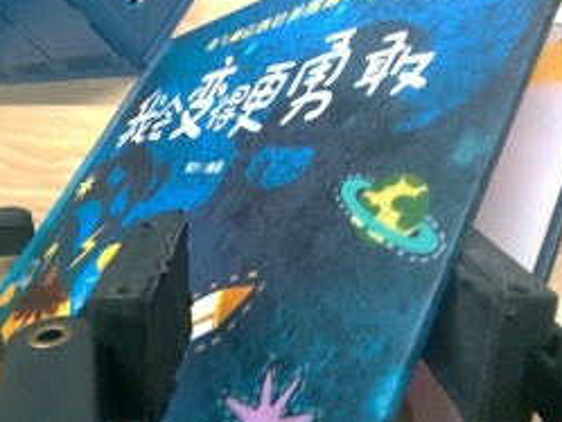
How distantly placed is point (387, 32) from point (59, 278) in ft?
0.49

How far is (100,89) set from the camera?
31.0 centimetres

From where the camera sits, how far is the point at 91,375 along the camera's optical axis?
2.35 inches

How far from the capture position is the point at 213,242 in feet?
0.45

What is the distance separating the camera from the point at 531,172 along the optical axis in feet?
0.44

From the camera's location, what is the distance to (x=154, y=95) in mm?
247

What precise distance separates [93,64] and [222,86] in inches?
5.64

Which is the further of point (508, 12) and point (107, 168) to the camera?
point (107, 168)

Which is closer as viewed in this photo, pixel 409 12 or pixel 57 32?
pixel 409 12

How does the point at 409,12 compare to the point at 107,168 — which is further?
the point at 107,168

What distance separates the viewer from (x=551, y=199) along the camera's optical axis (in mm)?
128

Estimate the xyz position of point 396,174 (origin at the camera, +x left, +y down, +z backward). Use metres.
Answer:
(-0.022, -0.007, -0.096)

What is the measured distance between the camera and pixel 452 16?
123 mm

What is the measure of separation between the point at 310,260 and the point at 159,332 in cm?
3.4

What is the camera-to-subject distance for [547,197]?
12.9 cm

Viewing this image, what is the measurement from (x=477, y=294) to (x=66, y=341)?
59mm

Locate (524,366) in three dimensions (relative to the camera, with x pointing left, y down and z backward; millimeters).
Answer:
(-35, 23, -72)
